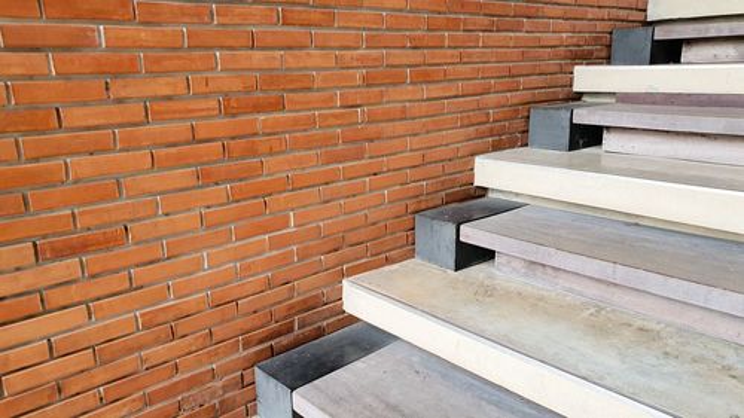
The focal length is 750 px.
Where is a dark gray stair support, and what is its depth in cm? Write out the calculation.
Location: (448, 232)
Endpoints: (417, 255), (517, 203)
Span in the image = √((517 - 417)² + (255 - 203)²) = 113 px
Actual span ≈ 32.1 cm
Distance from the camera = focal length × actual span / span in the image = 750 × 32.1 / 113 = 213.1 cm
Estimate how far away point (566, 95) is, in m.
2.646
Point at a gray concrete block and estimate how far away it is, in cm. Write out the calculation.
Location: (311, 366)
Endpoints: (256, 397), (378, 329)
Span in the image = √((378 - 256)² + (397 - 329)²) = 140 px
Actual span ≈ 35.5 cm
Distance from the camera = focal length × actual span / span in the image = 750 × 35.5 / 140 = 190.2 cm
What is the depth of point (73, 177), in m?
1.549
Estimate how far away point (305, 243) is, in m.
1.959
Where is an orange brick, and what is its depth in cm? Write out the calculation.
Location: (67, 145)
Endpoints: (23, 148), (112, 140)
Span in the image = √((112 - 23)² + (148 - 140)²) = 89 px
Actual span ≈ 18.4 cm
Distance from the camera = focal length × actual span / span in the image = 750 × 18.4 / 89 = 155.1 cm
